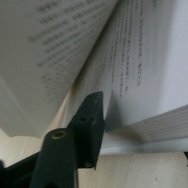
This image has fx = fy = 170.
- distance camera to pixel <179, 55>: 75 mm
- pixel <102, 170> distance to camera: 190 mm
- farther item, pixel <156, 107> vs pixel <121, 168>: pixel <121, 168>
